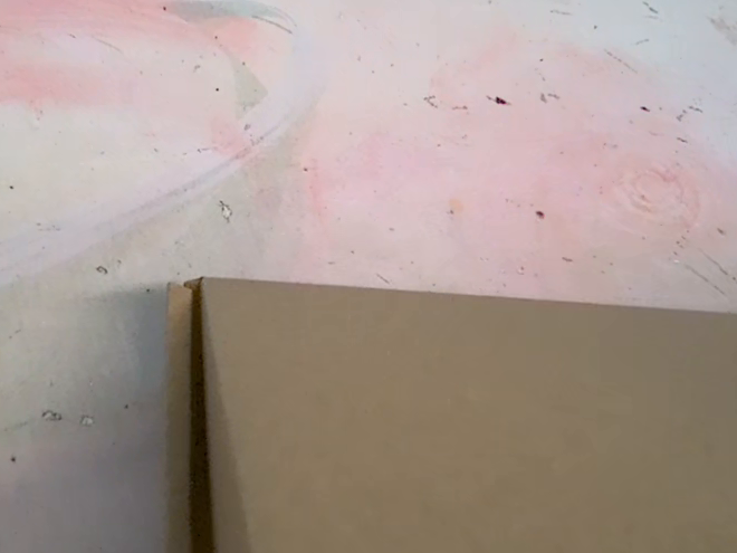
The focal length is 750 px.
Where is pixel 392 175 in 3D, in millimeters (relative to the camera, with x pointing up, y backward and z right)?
(34, -284, 6)

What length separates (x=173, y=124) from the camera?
10.53 inches

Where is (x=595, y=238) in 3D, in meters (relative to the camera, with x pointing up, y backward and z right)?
(0.012, -0.295, 0.080)

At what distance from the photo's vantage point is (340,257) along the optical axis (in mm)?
252

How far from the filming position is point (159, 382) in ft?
0.67

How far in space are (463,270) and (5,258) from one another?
150mm

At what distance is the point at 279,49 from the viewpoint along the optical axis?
31.2cm

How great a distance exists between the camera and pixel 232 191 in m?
0.26

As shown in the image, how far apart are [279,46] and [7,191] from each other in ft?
0.43

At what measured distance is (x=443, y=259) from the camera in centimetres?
26.5

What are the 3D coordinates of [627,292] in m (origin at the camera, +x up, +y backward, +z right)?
(-0.006, -0.282, 0.087)

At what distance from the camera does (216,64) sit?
295 millimetres

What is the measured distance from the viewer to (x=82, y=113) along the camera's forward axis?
0.26 m

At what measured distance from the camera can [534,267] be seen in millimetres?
276

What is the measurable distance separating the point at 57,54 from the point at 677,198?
0.25m
